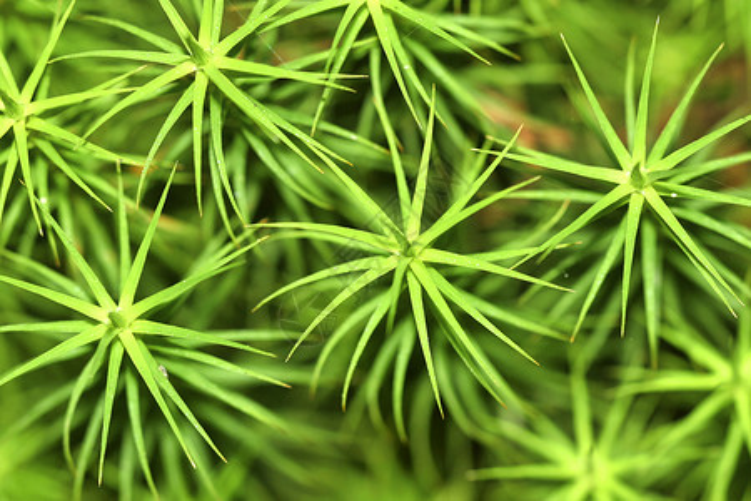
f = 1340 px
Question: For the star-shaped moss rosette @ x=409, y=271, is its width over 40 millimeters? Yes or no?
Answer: No

